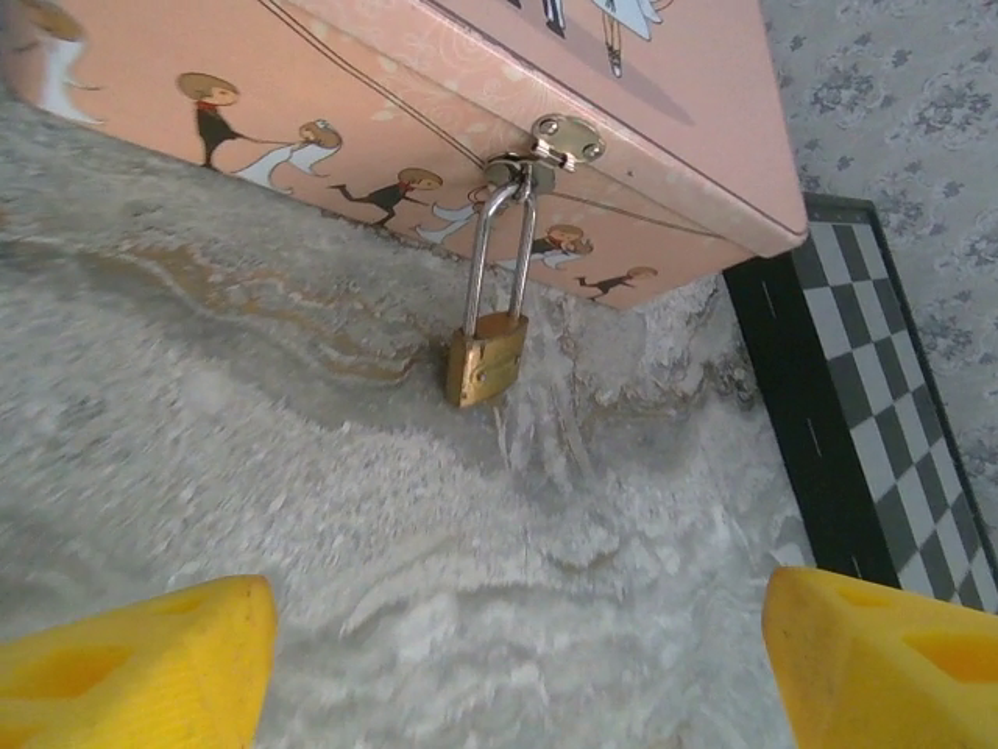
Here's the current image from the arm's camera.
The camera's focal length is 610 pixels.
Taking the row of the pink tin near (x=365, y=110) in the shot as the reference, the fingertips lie below it.
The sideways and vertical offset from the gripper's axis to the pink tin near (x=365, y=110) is 37 millimeters left and 66 millimeters up.
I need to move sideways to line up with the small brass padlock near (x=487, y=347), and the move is 9 millimeters left.
